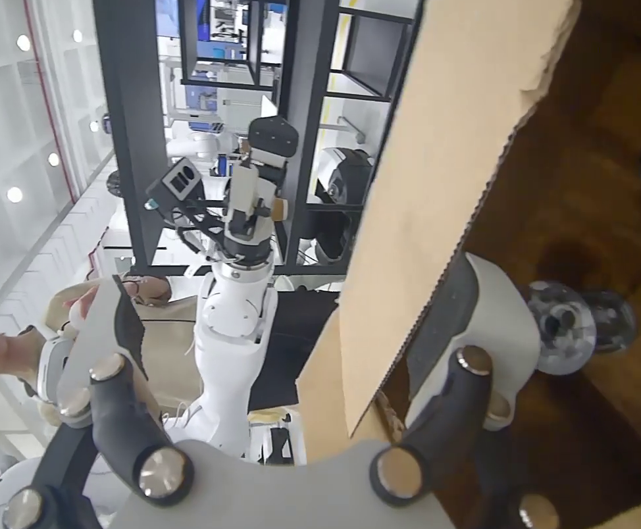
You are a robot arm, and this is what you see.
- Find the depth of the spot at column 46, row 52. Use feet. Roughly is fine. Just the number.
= 12
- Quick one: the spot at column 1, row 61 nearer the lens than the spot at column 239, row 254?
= No
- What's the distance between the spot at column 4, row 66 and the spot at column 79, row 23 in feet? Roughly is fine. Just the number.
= 4
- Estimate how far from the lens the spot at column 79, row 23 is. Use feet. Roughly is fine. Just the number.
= 13
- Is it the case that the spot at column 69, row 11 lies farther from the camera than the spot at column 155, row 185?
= Yes
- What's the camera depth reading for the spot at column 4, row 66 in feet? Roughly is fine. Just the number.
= 11
